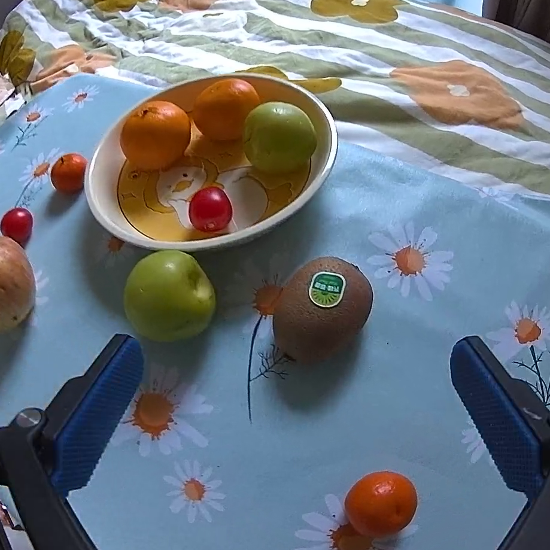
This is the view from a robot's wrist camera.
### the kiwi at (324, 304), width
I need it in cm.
Close to 4.7 cm.

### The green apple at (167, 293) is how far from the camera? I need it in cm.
Depth: 18.4 cm.

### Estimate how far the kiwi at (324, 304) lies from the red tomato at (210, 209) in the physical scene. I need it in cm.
About 9.9 cm, straight-line.

